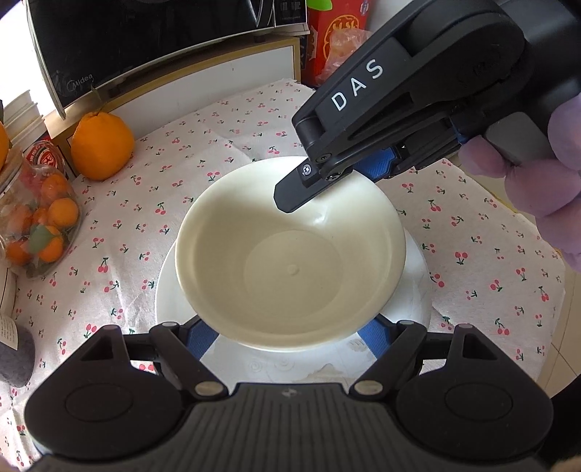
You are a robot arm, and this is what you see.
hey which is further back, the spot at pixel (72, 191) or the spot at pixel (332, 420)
Of the spot at pixel (72, 191) and the spot at pixel (332, 420), the one farther from the camera is the spot at pixel (72, 191).

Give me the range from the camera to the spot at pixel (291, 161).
Measured from the camera, the spot at pixel (291, 161) is 6.1 inches away.

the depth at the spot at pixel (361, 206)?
From the lens, the spot at pixel (361, 206) is about 5.6 inches away.

